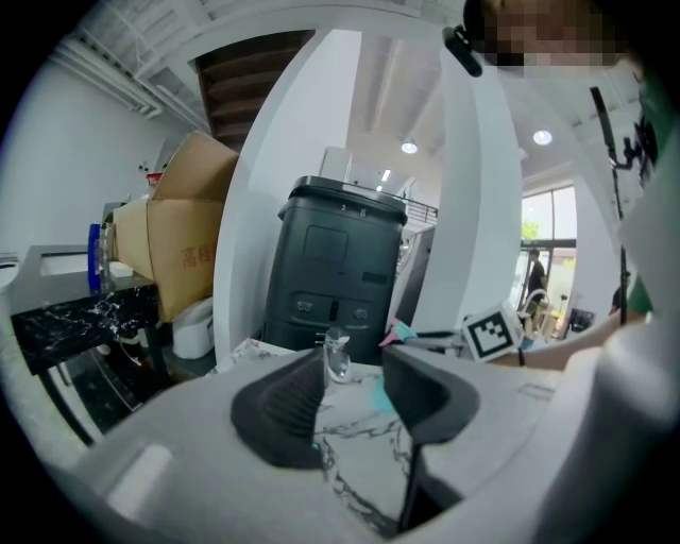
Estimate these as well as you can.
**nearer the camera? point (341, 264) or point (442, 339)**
Point (442, 339) is nearer.

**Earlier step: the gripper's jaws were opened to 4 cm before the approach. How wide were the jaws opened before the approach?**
The jaws were opened to 4 cm.

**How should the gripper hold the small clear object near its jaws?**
Gently, with a light grip.

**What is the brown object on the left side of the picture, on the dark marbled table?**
An open cardboard box.

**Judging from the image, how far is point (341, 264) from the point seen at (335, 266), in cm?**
About 2.6 centimetres apart.

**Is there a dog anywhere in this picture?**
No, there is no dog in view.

